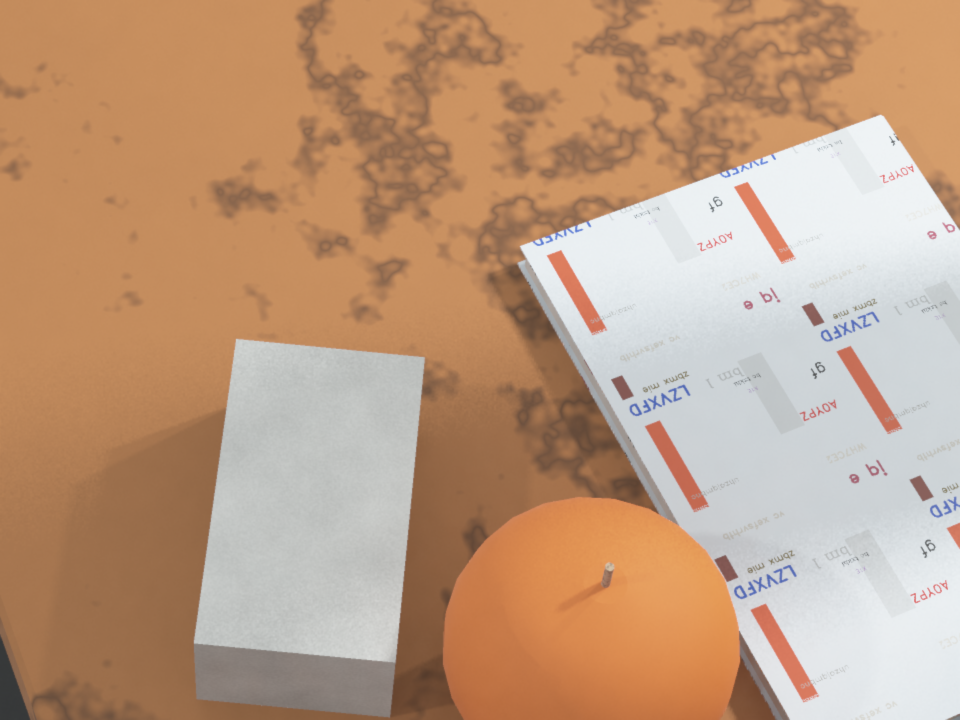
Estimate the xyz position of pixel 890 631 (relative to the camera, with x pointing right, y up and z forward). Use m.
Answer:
(0.122, -0.081, 0.804)

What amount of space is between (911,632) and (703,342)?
0.114m

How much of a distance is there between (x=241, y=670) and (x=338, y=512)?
0.174 feet

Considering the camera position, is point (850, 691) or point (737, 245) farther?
point (737, 245)

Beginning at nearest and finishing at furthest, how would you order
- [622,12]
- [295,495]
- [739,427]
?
[295,495] < [739,427] < [622,12]

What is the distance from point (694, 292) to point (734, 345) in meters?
0.023

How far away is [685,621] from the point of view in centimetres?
73.4

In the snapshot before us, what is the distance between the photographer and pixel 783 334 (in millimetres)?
856

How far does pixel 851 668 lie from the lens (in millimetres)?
797

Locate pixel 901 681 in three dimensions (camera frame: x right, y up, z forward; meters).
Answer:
(0.124, -0.094, 0.796)

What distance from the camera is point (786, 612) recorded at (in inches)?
31.70

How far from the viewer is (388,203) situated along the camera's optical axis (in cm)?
88.4

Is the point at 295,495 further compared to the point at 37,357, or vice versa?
the point at 37,357

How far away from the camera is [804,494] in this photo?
0.827 metres

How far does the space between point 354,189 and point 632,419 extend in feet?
0.412

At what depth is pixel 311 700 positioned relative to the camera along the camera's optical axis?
78.4cm

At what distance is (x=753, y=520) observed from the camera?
0.821 m
